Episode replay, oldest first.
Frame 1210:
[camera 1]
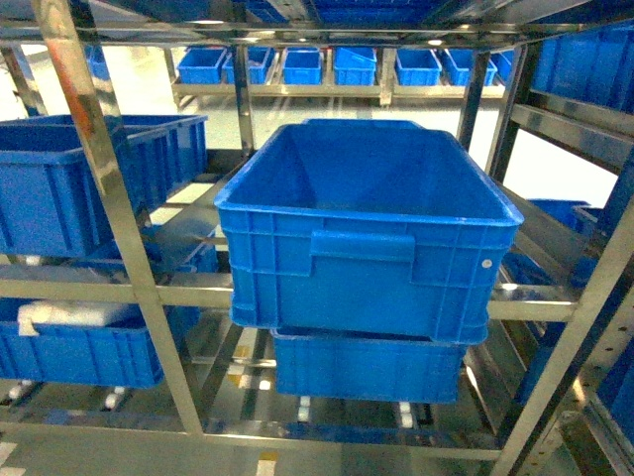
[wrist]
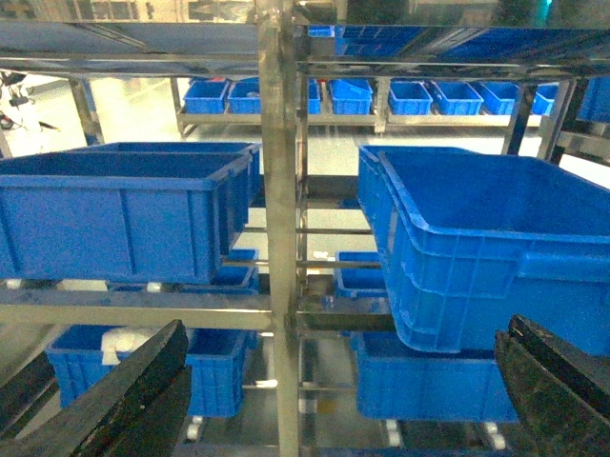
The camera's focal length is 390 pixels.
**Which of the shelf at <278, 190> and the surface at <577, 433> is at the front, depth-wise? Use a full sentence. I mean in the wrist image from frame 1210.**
Looking at the shelf at <278, 190> and the surface at <577, 433>, the camera sits closer to the surface at <577, 433>.

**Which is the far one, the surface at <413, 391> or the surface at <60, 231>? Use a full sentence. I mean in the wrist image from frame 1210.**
Of the surface at <413, 391> and the surface at <60, 231>, the one sitting further away is the surface at <413, 391>.

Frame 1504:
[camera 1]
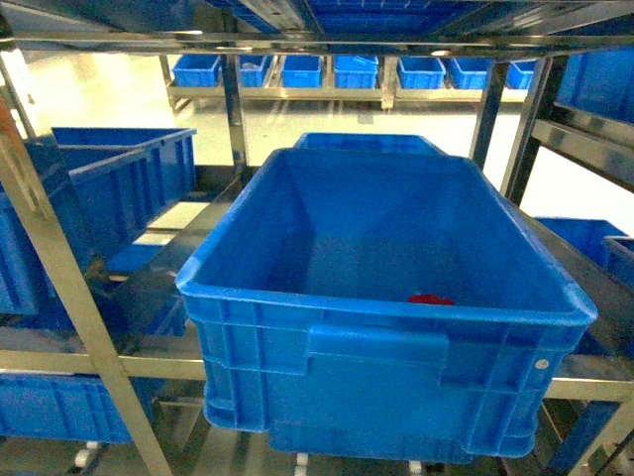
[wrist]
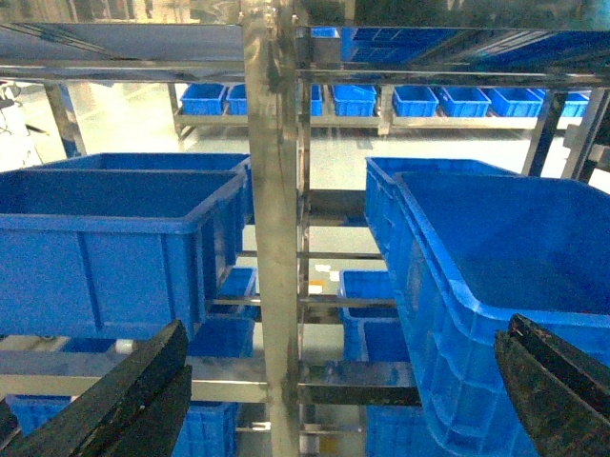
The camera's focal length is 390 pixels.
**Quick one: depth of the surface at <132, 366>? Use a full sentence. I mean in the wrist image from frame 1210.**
The z-distance from the camera to the surface at <132, 366> is 8 centimetres.

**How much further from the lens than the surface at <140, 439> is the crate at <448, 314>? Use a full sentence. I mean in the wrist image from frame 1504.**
The additional distance from the camera to the crate at <448, 314>, beyond the surface at <140, 439>, is 26 centimetres.

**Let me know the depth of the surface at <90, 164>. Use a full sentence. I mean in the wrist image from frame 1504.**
Seen from the camera, the surface at <90, 164> lies at a depth of 103 centimetres.

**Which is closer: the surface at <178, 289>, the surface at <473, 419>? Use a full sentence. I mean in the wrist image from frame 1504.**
Measured from the camera, the closer of the surface at <178, 289> and the surface at <473, 419> is the surface at <473, 419>.

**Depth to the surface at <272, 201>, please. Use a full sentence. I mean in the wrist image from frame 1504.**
The camera sees the surface at <272, 201> at a depth of 33 centimetres.

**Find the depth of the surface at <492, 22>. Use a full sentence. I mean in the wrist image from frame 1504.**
Seen from the camera, the surface at <492, 22> lies at a depth of 27 centimetres.

